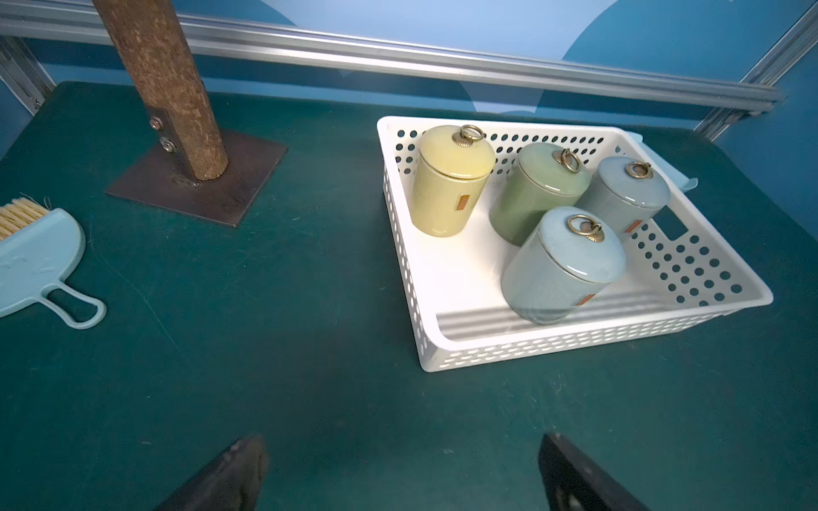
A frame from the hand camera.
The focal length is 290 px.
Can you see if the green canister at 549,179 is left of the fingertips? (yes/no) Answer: no
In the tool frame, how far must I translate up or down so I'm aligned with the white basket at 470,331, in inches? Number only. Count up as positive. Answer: -3.3
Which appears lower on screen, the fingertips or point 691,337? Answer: the fingertips
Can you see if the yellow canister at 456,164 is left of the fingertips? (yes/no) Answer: no
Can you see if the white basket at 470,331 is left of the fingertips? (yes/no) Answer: no
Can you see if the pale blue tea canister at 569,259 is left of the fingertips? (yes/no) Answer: no
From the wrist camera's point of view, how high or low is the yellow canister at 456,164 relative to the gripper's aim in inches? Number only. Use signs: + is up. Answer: 2.2
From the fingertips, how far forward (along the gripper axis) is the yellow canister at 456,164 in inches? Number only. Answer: 8.8
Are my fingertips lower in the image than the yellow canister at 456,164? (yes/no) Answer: yes
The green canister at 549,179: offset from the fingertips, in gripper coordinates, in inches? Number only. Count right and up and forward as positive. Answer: 5.7, 1.6, 9.0
